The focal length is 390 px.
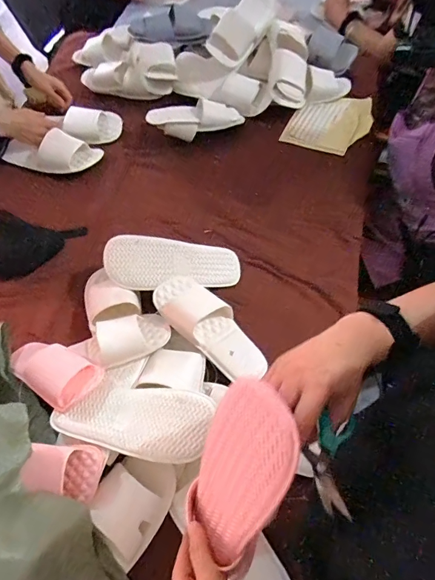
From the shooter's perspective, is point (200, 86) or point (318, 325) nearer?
point (318, 325)

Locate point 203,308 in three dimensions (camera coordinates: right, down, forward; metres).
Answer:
(-0.028, 0.041, 0.730)

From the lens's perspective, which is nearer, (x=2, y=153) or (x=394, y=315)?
(x=394, y=315)

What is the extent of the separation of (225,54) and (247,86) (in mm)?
93

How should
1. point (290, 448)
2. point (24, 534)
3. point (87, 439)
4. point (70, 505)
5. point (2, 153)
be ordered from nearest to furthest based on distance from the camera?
point (290, 448)
point (24, 534)
point (70, 505)
point (87, 439)
point (2, 153)

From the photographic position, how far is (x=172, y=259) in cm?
77.8

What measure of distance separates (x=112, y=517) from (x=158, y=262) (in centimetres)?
45.1

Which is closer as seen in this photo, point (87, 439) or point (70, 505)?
point (70, 505)

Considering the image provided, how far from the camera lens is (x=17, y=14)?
186.8 cm

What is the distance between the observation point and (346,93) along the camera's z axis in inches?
43.69

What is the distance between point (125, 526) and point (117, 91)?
42.93 inches

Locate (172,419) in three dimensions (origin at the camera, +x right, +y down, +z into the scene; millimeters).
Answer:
(-70, 201, 577)

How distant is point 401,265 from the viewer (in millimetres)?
1059

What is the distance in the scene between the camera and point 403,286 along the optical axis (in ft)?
3.54

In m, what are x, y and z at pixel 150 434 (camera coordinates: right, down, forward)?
(-0.102, 0.222, 0.570)

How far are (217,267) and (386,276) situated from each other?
53.4 cm

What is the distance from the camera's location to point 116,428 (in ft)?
1.92

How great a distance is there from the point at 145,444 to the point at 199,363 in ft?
0.57

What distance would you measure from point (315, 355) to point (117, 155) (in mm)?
881

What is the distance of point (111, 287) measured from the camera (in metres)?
0.77

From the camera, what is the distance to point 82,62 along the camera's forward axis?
1.23 m

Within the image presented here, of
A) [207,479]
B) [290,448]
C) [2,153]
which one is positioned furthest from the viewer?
[2,153]

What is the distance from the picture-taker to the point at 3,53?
1083 mm
